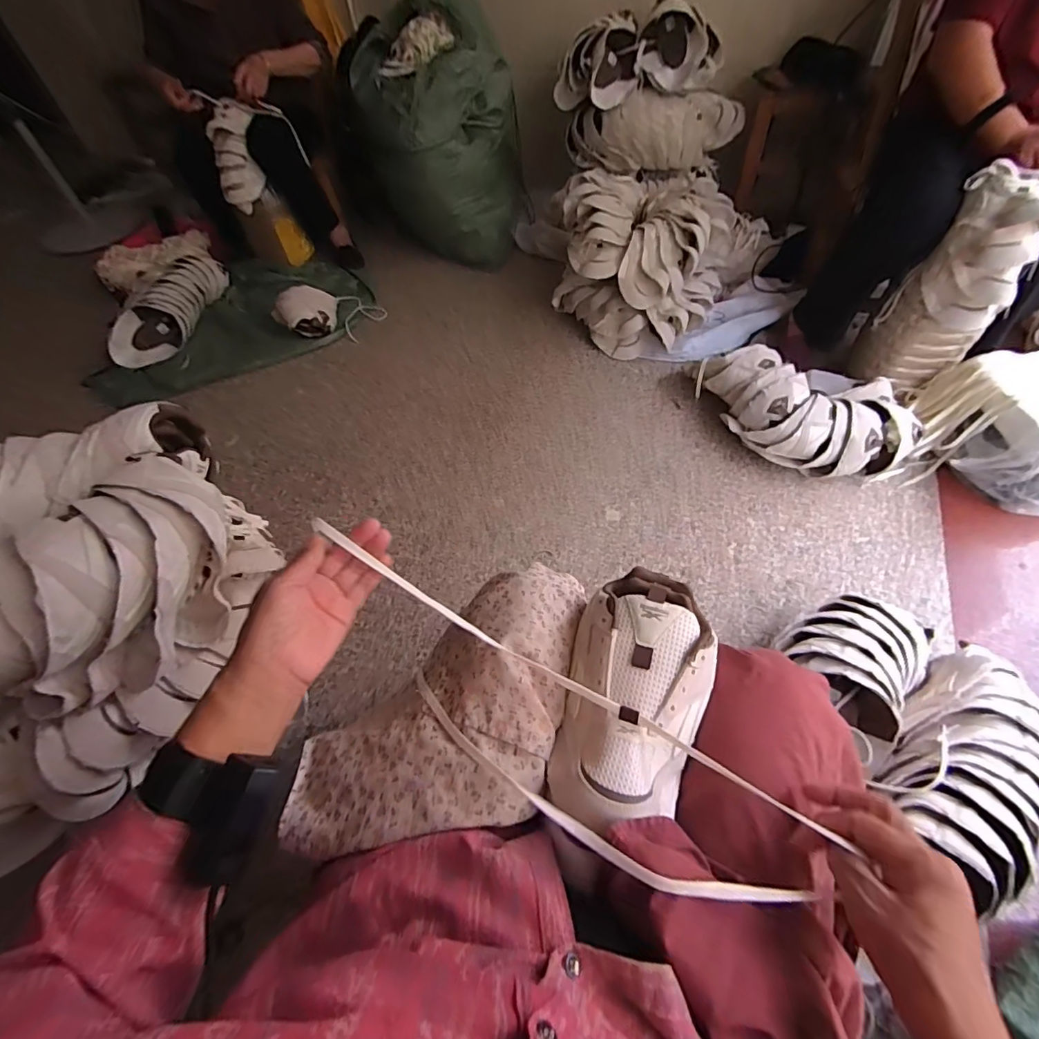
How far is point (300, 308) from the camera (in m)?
1.370
